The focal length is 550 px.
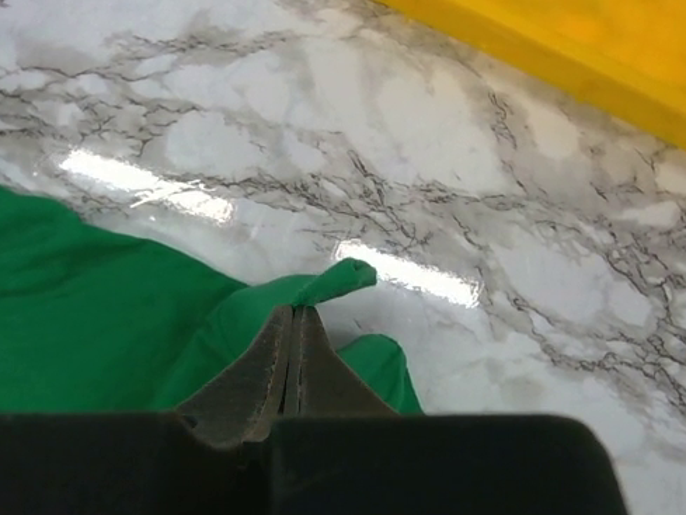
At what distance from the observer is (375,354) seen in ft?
1.106

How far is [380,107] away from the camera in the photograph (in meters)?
0.370

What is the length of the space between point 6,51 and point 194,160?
0.492 ft

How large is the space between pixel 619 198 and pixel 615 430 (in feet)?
0.501

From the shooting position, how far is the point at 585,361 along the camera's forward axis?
36.8 centimetres

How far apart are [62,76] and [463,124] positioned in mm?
272

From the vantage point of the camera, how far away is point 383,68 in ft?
1.218

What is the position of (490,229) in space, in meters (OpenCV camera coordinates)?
(0.097, -0.019, 0.369)

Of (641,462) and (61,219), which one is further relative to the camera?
(641,462)

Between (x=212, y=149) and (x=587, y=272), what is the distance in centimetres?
26.2

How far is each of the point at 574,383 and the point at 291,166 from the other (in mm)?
234

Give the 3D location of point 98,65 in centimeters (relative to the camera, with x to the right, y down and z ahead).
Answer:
(-16.5, -13.0, 36.0)

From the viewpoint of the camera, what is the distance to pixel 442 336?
14.30 inches

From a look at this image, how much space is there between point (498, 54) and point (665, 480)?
0.300 m

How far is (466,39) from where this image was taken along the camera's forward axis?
0.368 metres

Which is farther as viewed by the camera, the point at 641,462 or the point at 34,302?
the point at 641,462

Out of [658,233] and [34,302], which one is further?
[658,233]

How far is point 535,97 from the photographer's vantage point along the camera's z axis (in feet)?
1.234

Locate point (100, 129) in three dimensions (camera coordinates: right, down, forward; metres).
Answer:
(-0.162, -0.085, 0.358)

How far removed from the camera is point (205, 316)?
339mm

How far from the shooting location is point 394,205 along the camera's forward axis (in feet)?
1.202
